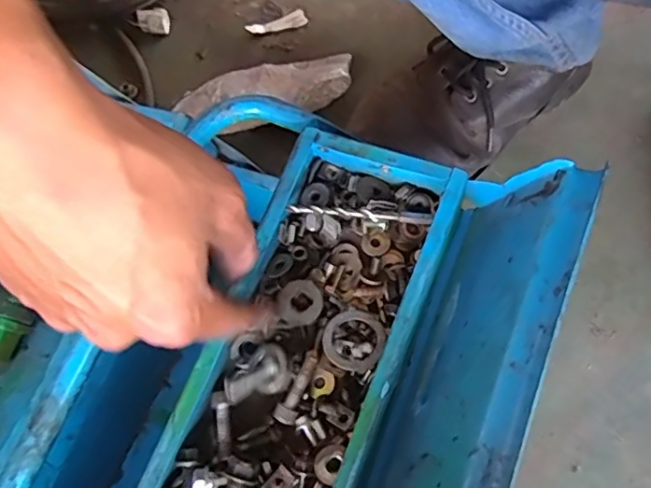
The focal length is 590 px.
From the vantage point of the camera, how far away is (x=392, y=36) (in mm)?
607

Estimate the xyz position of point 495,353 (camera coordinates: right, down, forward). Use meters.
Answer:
(0.077, 0.049, 0.257)

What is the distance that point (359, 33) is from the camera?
2.008ft

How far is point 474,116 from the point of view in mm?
488

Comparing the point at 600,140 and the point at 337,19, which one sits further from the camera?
the point at 337,19

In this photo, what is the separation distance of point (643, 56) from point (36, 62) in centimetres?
54.5

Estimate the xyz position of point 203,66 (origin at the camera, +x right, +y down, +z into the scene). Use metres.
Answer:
(-0.119, -0.177, 0.617)

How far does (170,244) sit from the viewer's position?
21.5 cm

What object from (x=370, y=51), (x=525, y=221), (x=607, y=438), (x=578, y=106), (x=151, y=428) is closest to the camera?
(x=525, y=221)

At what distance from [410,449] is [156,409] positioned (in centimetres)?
28.0

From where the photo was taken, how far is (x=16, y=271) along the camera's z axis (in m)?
0.217

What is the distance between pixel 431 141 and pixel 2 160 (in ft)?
1.144

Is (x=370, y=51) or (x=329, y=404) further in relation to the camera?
(x=370, y=51)

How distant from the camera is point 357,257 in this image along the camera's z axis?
0.359 m

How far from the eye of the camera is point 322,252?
1.188 feet

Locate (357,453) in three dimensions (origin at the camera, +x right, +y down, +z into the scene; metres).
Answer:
(0.016, 0.099, 0.275)

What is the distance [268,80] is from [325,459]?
0.379 m

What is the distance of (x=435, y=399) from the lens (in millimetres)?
289

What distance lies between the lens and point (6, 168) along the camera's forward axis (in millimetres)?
188

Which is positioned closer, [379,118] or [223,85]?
[379,118]

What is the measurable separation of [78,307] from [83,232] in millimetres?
35

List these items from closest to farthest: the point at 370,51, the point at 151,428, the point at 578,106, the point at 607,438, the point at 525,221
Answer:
the point at 525,221
the point at 607,438
the point at 151,428
the point at 578,106
the point at 370,51

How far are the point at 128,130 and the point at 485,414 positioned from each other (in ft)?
0.581
